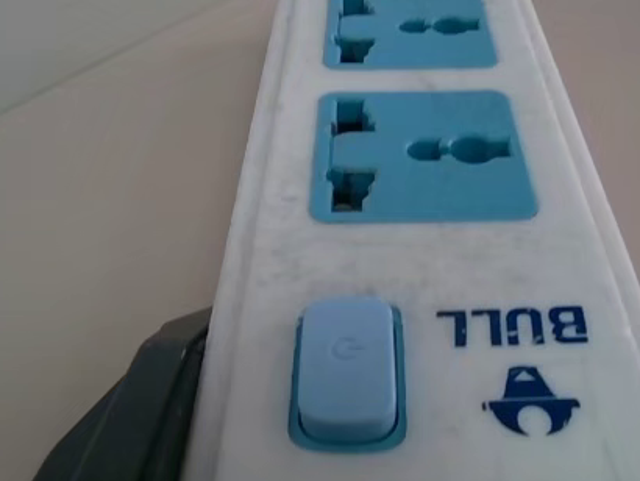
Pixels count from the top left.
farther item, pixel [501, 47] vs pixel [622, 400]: pixel [501, 47]
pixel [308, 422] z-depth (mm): 62
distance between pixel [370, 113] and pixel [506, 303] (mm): 44
